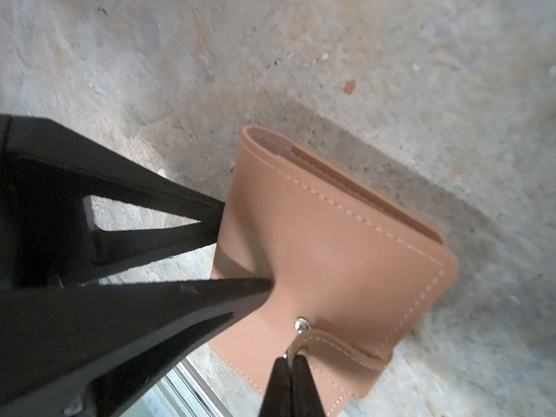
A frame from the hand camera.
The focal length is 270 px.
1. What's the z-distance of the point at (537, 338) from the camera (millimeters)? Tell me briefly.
The point at (537, 338) appears at a camera distance of 72 mm.
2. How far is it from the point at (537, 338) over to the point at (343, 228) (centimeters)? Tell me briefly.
The distance separating the point at (537, 338) and the point at (343, 228) is roughly 6.1 cm.
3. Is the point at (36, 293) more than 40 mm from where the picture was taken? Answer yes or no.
yes
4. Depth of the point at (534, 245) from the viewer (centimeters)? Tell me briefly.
Along the camera's viewing axis, the point at (534, 245) is 6.7 cm out.
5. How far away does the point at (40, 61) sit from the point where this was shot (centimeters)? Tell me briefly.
The point at (40, 61) has a depth from the camera of 21.4 cm.
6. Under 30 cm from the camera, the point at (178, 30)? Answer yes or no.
yes
